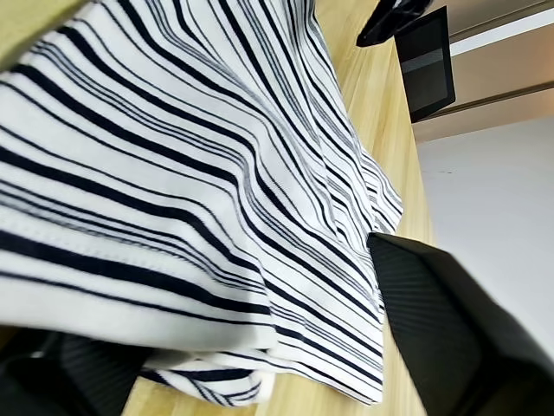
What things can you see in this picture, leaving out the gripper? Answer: Striped cloth, wooden table, dark screen-like panel, pale wall
Range to point x=307, y=229? (Unit: centimetres) Answer: ~16 cm
What distance is point x=242, y=187 from the camera at? (Unit: centimetres) Answer: ~11 cm
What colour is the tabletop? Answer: It is a light, yellowish brown.
Estimate, in the real 3D scene, the distance from the hem near x=195, y=333 to point x=175, y=269. (Unit: centimetres) Answer: ~2 cm
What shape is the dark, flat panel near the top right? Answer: Rectangular
Find the distance between point x=242, y=187 and point x=202, y=264. (Unit: centimetres) Answer: ~4 cm
